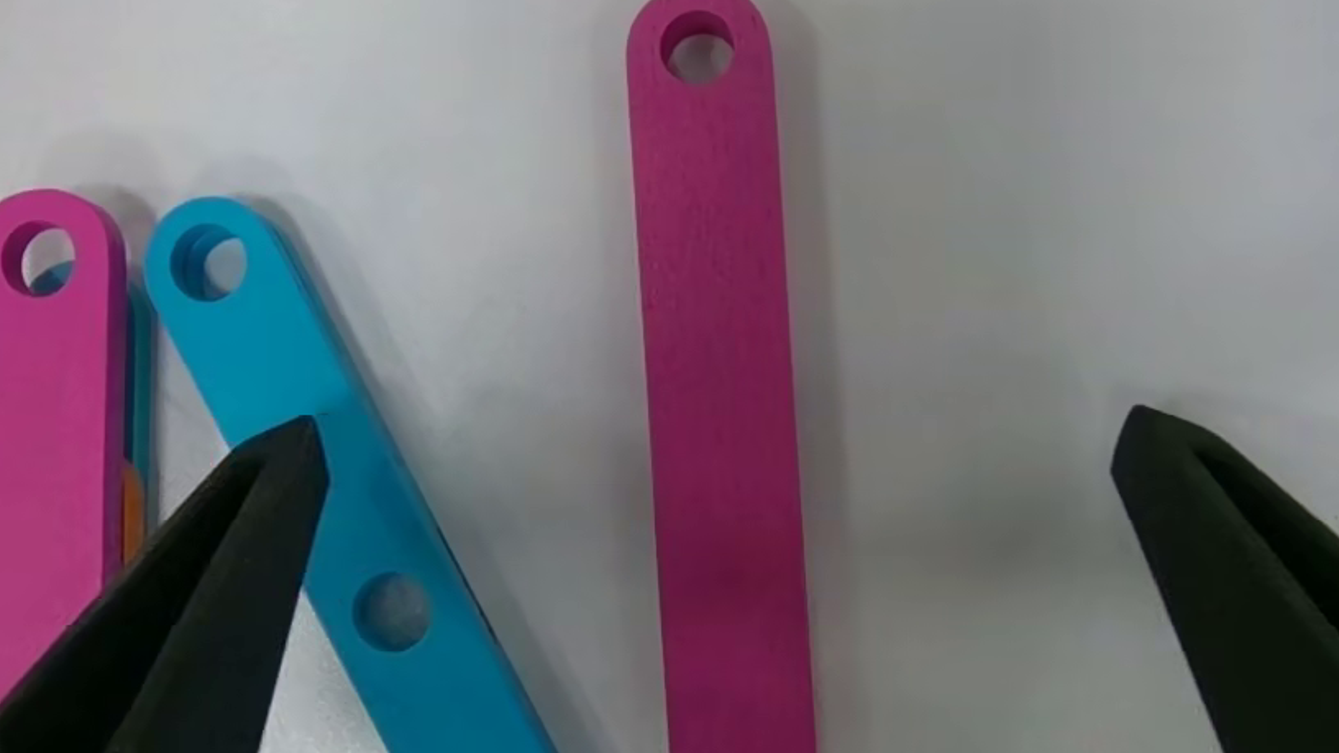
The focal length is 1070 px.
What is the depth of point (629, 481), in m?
0.137
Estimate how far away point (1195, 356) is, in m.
0.131
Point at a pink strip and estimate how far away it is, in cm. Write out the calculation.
Location: (735, 630)
Edge pixels: (655, 513), (799, 504)
Size in the image = √((799 − 655)² + (513 − 504)²) = 144 px
Actual size ≈ 1.7 cm
Distance = focal length × actual size / size in the image = 1070 × 1.7 / 144 = 12.6 cm
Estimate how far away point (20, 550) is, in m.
0.133
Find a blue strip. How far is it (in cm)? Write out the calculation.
Location: (452, 712)
Edge pixels: (337, 652), (464, 584)
Size in the image = √((464 − 337)² + (652 − 584)²) = 144 px
Actual size ≈ 1.8 cm
Distance = focal length × actual size / size in the image = 1070 × 1.8 / 144 = 13.4 cm
